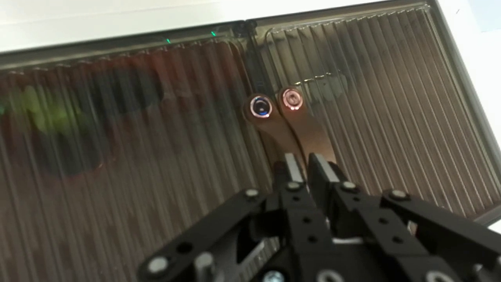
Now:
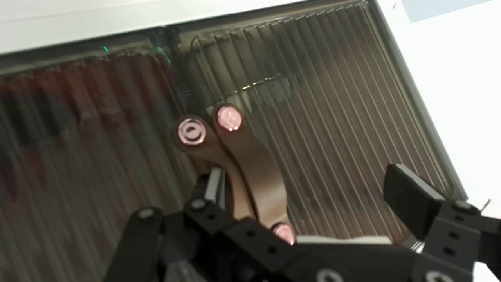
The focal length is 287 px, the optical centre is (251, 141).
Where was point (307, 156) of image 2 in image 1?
[359, 147]
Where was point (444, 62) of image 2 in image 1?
out of view
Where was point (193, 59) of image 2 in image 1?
[265, 50]
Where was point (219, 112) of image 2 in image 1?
[284, 94]
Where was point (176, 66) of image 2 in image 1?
[250, 56]
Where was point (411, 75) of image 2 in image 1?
[470, 80]
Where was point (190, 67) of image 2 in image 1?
[261, 57]
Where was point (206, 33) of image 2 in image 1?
[278, 27]
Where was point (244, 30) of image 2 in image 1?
[310, 27]
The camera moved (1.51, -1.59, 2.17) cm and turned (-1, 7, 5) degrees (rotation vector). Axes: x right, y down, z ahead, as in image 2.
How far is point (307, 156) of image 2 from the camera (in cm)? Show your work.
Match in image 1: (359, 147)
Lens distortion: small
Corrected for the turn = (359, 147) rotated by (1, -7, -5) degrees = (320, 134)
Disparity in y = 134 - 156 = -22 px
Pixels from centre = 134 - 141 = -7 px
Depth = (focal length · move down - pixels from centre · move ahead) / disparity = (287 · (-1.59) - (-7) · 2.17) / (-22) = (-456.33 - (-15.19)) / (-22) = -441.14 / (-22) = 20.1 cm
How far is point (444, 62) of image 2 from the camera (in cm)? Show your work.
Match in image 1: out of view, so can't triangulate
Depth by eye ≈ 27.7 cm
